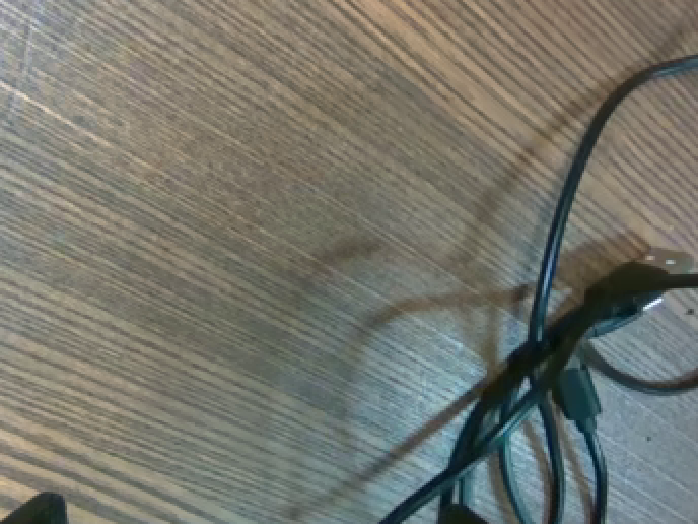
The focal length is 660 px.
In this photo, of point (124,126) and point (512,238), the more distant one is point (512,238).
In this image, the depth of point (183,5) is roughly 14cm.
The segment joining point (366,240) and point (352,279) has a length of 1cm.
